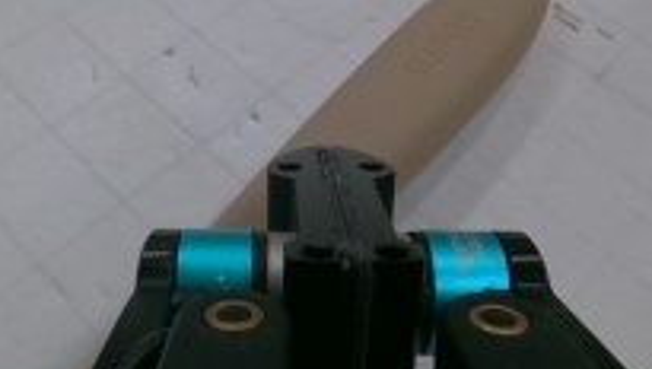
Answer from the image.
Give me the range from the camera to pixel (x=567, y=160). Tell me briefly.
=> Approximately 15.0 cm.
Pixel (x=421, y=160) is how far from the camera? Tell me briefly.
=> The camera is 13.1 cm from pixel (x=421, y=160).
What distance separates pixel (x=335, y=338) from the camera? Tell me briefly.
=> It's 7.4 cm away.
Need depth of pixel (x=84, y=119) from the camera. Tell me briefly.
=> Roughly 13.9 cm from the viewpoint.
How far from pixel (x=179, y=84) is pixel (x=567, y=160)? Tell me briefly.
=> ~8.4 cm
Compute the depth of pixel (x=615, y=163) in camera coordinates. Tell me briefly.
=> 15.1 cm, roughly.
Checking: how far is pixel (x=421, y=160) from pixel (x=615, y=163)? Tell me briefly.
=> ~4.7 cm
